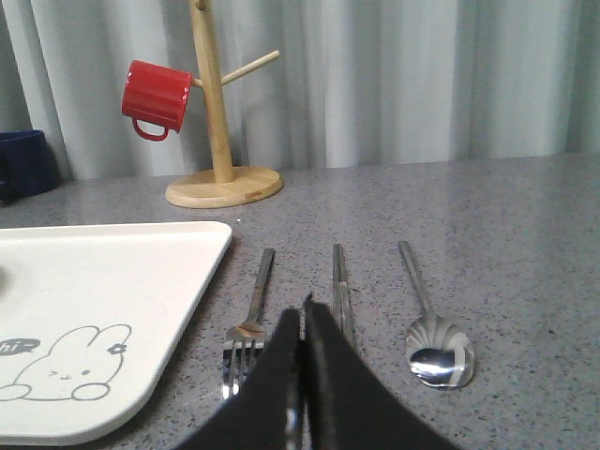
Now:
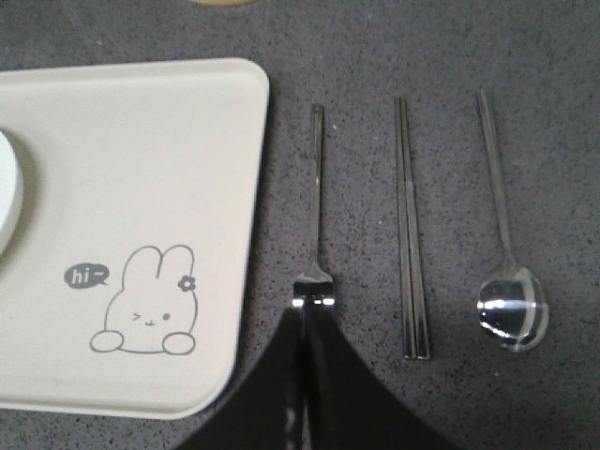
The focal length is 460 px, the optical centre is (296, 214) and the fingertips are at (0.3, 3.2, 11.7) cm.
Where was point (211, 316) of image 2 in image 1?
[133, 370]
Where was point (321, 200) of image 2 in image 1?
[264, 296]
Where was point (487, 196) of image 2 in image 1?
[411, 293]
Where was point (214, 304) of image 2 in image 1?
[139, 362]
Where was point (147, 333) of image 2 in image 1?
[59, 385]
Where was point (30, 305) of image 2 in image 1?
out of view
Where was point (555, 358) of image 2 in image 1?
[488, 393]
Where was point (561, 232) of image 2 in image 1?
[478, 311]
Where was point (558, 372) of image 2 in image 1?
[493, 403]
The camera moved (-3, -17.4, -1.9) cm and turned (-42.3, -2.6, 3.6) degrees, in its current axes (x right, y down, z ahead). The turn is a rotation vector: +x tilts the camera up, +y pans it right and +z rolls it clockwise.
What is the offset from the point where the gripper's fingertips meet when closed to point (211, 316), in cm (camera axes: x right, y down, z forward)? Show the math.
Match in image 1: (133, 370)
Lens distortion: small
With the camera's turn undone = (133, 370) rotated by (42.3, 2.6, -3.6) degrees = (152, 24)
Parallax in y = 24 - 316 = -292 px
Pixels from centre = 24 - 214 = -190 px
Depth = (focal length * move down - pixels from centre * move ahead) / parallax = (460 * (-17.4) - (-190) * (-1.9)) / (-292) = (-8004 - 361) / (-292) = -8365 / (-292) = 28.6 cm
Right of the camera = (x - centre x) * depth / focal length = (211 - 296) * 28.6 / 460 = -5.3 cm
Down from the camera = (y - centre y) * depth / focal length = (316 - 214) * 28.6 / 460 = 6.3 cm
Offset = (right, down, depth) - fingertips = (-5.3, 6.3, 28.6) - (0.3, 3.2, 11.7) = (-5.6, 3.1, 16.9) cm
If I closed now, would that point be between the fingertips? no
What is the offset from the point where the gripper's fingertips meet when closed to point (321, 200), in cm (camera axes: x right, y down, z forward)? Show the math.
Match in image 1: (264, 296)
Lens distortion: small
With the camera's turn undone = (264, 296) rotated by (42.3, 2.6, -3.6) degrees = (276, -74)
Parallax in y = -74 - 200 = -274 px
Pixels from centre = -74 - 214 = -288 px
Depth = (focal length * move down - pixels from centre * move ahead) / parallax = (460 * (-17.4) - (-288) * (-1.9)) / (-274) = (-8004 - 547.2) / (-274) = -8551.2 / (-274) = 31.2 cm
Right of the camera = (x - centre x) * depth / focal length = (321 - 296) * 31.2 / 460 = 1.7 cm
Down from the camera = (y - centre y) * depth / focal length = (200 - 214) * 31.2 / 460 = -0.9 cm
Offset = (right, down, depth) - fingertips = (1.7, -0.9, 31.2) - (0.3, 3.2, 11.7) = (1.4, -4.1, 19.5) cm
If I closed now, would that point be between the fingertips? no
